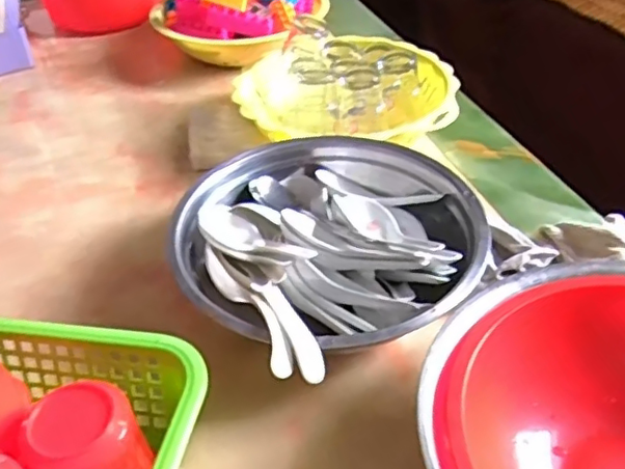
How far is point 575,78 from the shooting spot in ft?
3.54

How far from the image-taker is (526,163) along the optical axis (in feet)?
2.26

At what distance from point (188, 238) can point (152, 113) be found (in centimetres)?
32.8

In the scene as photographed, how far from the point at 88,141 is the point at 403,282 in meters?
0.46

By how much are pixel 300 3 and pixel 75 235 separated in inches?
19.41

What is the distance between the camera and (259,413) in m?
0.47

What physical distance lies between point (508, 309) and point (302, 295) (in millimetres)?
155

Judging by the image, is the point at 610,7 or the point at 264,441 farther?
the point at 610,7

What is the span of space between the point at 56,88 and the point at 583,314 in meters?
0.75

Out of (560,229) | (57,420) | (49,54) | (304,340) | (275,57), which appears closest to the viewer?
(57,420)

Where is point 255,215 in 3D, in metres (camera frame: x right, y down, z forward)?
(-0.050, -0.017, 0.562)

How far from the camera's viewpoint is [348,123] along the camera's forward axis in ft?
2.31

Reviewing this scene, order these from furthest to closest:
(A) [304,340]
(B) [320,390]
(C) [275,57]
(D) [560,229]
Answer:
(C) [275,57] → (D) [560,229] → (B) [320,390] → (A) [304,340]

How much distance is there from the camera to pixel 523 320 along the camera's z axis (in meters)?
0.46

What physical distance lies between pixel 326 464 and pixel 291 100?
1.499ft

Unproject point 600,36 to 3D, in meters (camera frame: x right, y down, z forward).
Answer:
(0.487, -0.334, 1.075)

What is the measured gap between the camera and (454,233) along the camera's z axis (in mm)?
567

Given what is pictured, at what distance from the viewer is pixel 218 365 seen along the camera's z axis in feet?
1.65

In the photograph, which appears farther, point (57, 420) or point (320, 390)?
point (320, 390)

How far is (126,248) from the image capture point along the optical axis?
0.63 meters

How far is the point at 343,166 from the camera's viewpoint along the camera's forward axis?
24.91 inches

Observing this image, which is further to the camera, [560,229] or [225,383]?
[560,229]

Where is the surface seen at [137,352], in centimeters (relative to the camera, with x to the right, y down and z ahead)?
(-11.9, 8.0, 43.1)
